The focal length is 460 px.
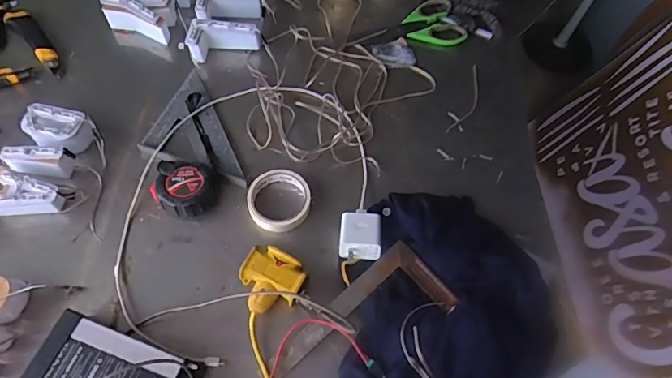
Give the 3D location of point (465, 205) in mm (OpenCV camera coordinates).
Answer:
(182, 23, 652)

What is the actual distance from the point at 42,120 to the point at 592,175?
152.5 centimetres

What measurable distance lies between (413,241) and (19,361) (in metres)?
0.52

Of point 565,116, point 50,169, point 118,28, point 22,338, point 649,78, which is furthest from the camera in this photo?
point 565,116

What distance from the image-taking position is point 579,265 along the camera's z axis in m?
1.46

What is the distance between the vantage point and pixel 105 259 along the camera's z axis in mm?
638

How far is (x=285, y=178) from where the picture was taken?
0.70 meters

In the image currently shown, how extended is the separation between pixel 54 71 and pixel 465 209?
2.313 feet

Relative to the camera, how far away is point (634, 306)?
1.30 metres

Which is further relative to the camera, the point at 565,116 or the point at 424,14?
the point at 565,116

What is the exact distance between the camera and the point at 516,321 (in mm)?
602

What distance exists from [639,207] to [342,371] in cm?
113.7

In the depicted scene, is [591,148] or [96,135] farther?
[591,148]

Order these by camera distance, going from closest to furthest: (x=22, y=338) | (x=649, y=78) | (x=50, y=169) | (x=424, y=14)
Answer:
(x=22, y=338)
(x=50, y=169)
(x=424, y=14)
(x=649, y=78)

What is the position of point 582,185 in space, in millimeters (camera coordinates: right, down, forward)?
(825, -12, 1558)

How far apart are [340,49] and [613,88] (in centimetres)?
120.6

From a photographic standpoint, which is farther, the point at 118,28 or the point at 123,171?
the point at 118,28

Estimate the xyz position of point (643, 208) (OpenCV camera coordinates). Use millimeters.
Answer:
(865, 54, 1309)

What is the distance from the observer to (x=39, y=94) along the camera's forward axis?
2.487 ft

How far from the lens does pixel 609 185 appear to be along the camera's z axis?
1454 mm

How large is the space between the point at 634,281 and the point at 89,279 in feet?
4.39

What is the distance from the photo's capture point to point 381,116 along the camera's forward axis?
2.586ft

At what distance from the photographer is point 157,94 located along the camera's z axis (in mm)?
788
